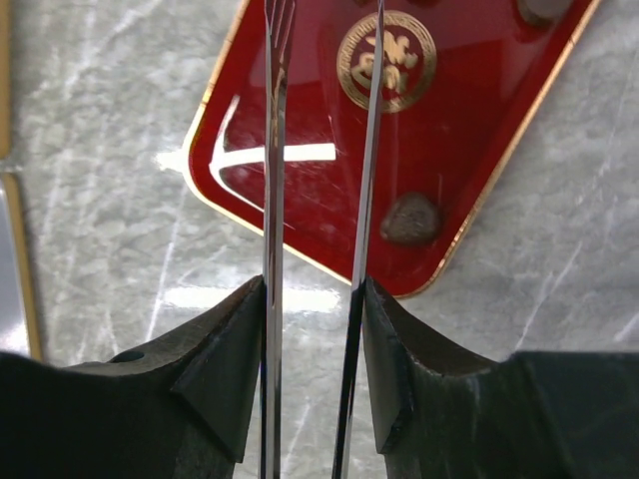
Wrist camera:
- So how far away from us is the surface at (566,170) in this picture, in mm? Digits only.
= 210
- So how far away from us is the surface at (616,335) in this picture, in mm? Digits only.
= 213
- So how far away from us is the surface at (377,26) in this picture, in mm? Digits only.
= 220
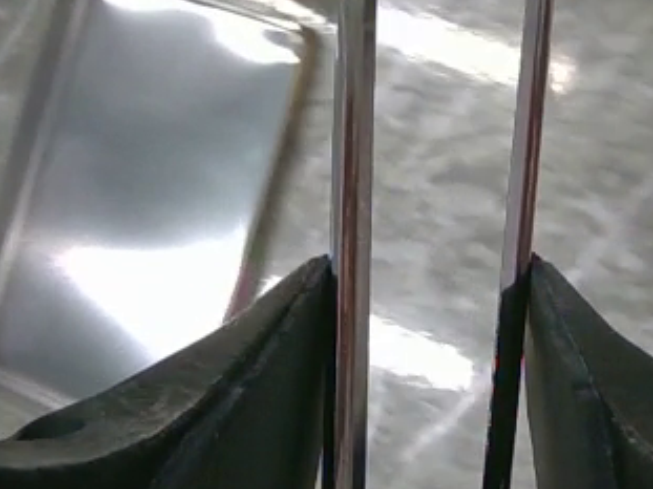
- So how far away from us is the surface at (135,359) in this picture, in mm? Digits only.
= 371
- So how far away from us is the surface at (591,401) in this picture, in mm? Digits only.
= 82
- So how far away from us is the surface at (588,238) in this picture, in mm? Digits only.
= 296
